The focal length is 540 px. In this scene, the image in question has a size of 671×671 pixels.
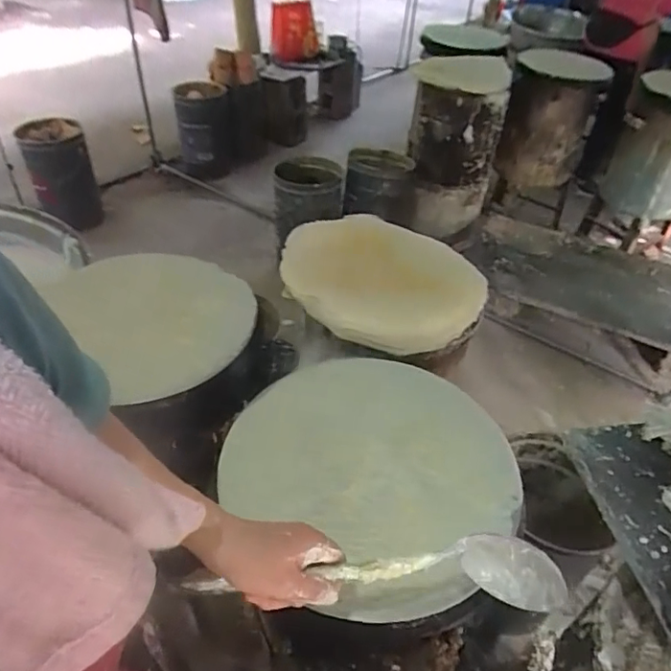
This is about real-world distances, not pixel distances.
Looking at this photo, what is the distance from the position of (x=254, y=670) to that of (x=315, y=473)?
0.800 metres

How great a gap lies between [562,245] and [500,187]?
0.614 meters

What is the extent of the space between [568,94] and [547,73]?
12.0 centimetres

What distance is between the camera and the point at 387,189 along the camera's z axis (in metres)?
2.291

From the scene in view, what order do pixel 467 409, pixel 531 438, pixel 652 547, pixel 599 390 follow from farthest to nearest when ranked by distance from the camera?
1. pixel 599 390
2. pixel 531 438
3. pixel 467 409
4. pixel 652 547

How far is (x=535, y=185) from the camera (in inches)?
102.42

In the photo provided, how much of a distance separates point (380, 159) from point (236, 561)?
2.226 metres

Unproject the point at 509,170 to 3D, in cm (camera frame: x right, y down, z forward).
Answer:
(84.2, -80.0, 260.0)

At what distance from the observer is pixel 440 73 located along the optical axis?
2390mm

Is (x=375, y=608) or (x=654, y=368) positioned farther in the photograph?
(x=654, y=368)

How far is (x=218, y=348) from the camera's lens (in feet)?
2.993

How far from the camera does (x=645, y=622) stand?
0.702m

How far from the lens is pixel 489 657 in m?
1.285

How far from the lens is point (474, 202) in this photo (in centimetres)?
242.1

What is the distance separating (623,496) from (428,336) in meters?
0.388

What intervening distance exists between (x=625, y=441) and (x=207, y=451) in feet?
2.114

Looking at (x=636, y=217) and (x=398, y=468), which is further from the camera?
(x=636, y=217)

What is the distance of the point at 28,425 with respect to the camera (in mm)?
212

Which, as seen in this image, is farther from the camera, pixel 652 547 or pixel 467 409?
pixel 467 409

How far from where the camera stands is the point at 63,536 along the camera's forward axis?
22.0cm

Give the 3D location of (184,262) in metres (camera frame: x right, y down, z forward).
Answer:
(-0.303, -0.147, 1.077)

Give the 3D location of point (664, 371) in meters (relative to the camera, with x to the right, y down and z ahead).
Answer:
(1.232, 0.135, 2.010)

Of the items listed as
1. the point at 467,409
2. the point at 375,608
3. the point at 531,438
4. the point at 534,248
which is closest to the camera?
the point at 375,608
